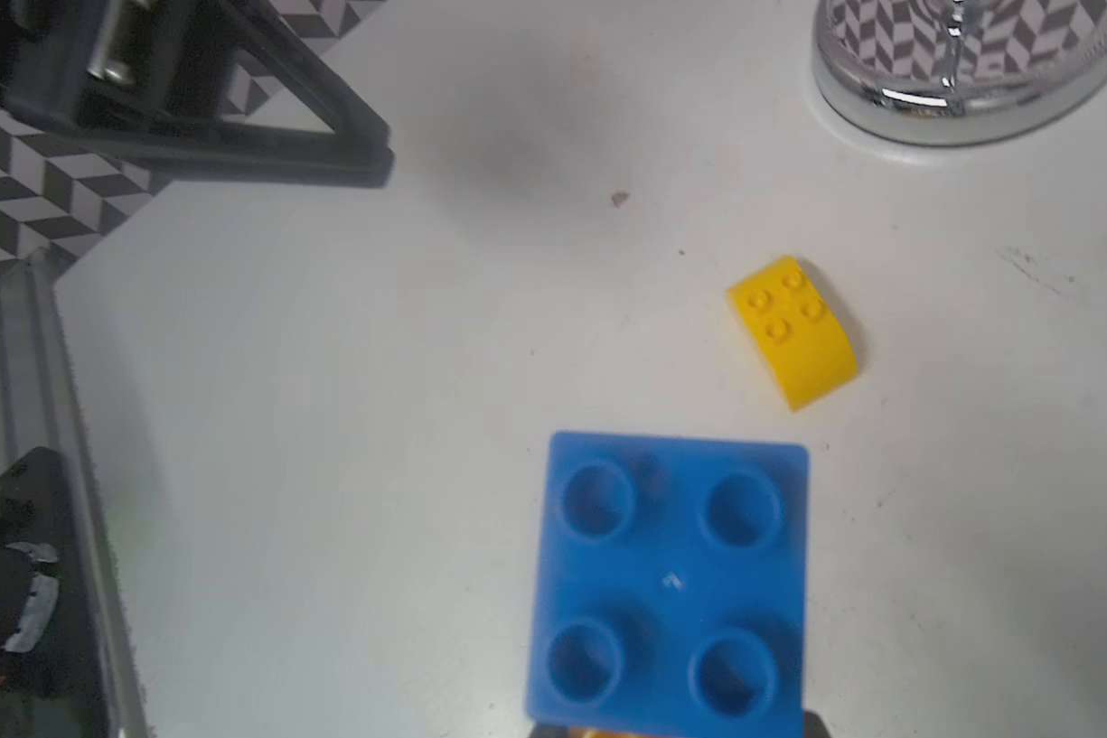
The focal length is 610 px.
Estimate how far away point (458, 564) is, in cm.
25.5
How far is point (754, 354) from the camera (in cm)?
25.4
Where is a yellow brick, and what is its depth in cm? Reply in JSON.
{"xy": [794, 329], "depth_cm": 23.6}
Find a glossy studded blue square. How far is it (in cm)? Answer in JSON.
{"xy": [668, 611], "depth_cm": 6.9}
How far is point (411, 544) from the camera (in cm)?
26.5
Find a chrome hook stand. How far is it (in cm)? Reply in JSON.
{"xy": [975, 13], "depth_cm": 27.0}
